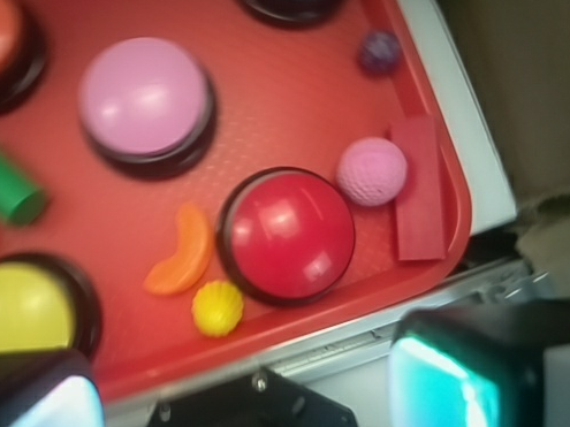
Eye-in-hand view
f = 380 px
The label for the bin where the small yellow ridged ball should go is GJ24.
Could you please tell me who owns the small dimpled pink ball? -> Can't tell from the photo.
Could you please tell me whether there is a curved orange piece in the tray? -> Yes, there is a curved orange piece in the tray.
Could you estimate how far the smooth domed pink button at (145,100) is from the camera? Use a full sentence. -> The distance from the camera to the smooth domed pink button at (145,100) comes out to 21.3 cm.
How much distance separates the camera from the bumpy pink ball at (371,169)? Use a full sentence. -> The depth at the bumpy pink ball at (371,169) is 22.6 cm.
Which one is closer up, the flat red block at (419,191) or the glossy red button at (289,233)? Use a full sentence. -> Measured from the camera, the closer of the flat red block at (419,191) and the glossy red button at (289,233) is the glossy red button.
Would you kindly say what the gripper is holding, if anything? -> The gripper doesn't appear to be holding anything.
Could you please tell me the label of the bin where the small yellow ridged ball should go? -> The small yellow ridged ball should go in the bin labelled GJ24.
